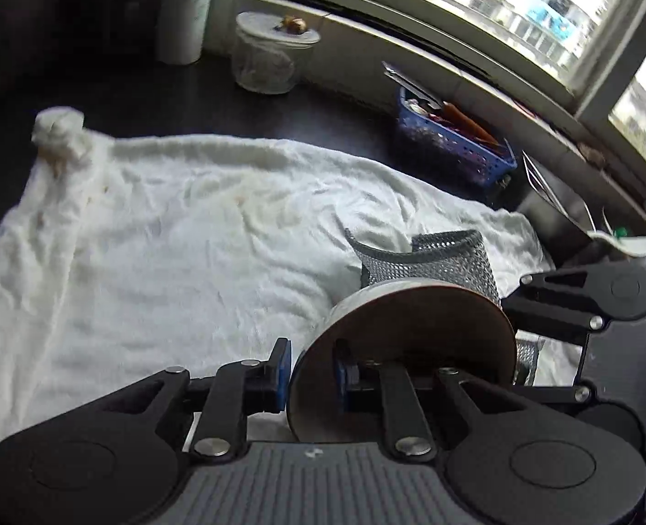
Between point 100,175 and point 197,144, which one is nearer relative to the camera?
point 100,175

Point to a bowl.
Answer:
(406,325)

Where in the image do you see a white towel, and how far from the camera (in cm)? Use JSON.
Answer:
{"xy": [177, 256], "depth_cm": 21.5}

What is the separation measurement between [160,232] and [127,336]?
0.080m

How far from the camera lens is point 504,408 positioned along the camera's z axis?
7.2cm

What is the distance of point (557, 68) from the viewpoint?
15.80 inches

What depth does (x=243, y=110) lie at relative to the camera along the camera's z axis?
34.6cm

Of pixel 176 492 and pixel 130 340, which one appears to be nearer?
pixel 176 492

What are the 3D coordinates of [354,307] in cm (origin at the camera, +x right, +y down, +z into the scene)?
(1.2, 1.8, 13.5)

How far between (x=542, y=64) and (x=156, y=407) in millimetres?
635

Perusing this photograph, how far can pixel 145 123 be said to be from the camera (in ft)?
0.943

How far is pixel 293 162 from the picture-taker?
0.301 metres

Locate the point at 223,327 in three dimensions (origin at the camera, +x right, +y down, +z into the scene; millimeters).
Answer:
(-60, 39, 198)

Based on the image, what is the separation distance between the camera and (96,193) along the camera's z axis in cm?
21.8

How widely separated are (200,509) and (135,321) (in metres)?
0.165

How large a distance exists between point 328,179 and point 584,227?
0.365 m

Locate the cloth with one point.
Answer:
[447, 256]

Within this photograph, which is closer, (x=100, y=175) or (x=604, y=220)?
(x=100, y=175)

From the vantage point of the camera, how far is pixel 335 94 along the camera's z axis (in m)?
0.435

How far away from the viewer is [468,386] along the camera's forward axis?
0.083 m
